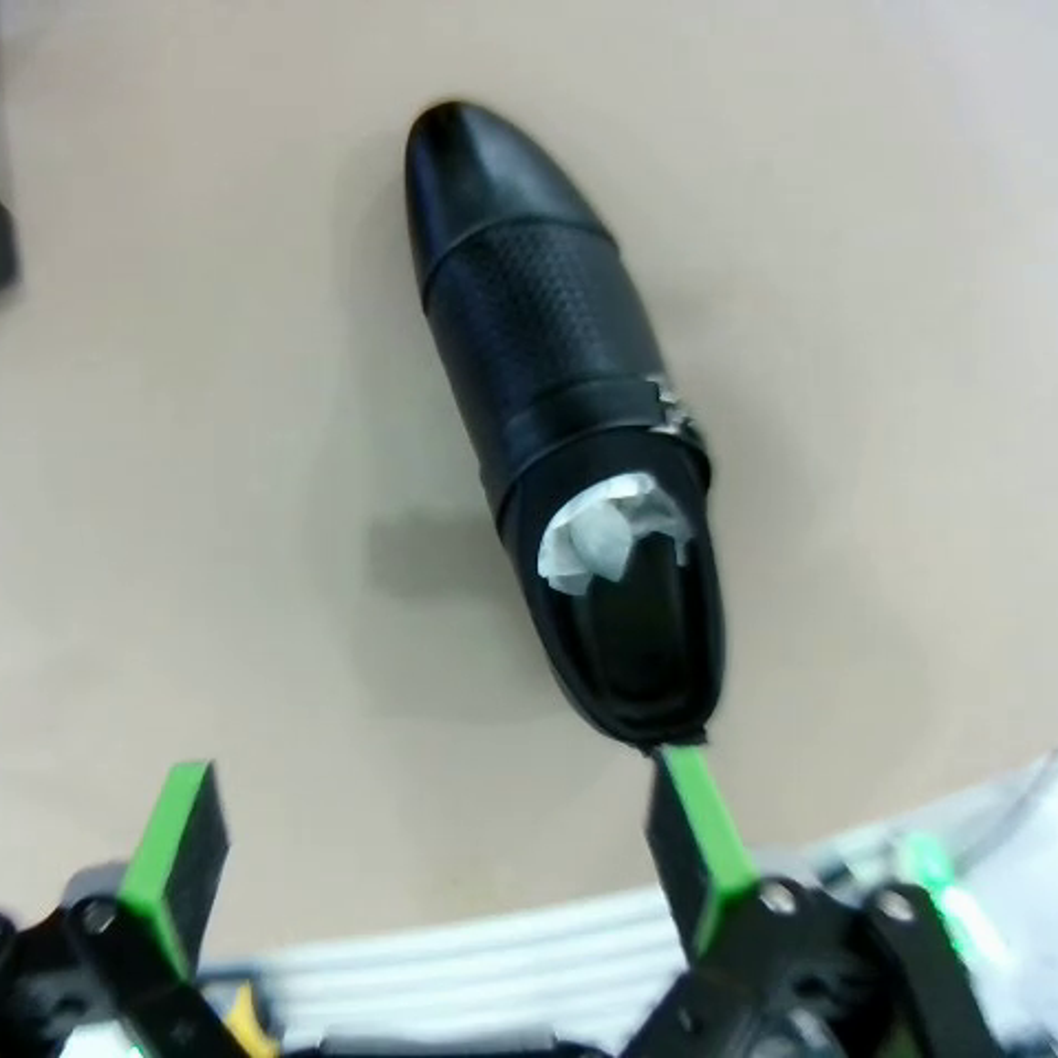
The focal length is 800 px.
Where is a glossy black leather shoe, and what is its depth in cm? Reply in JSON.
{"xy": [594, 463], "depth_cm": 25.9}
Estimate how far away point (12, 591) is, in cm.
38.8
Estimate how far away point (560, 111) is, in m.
0.320
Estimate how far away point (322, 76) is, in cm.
32.5
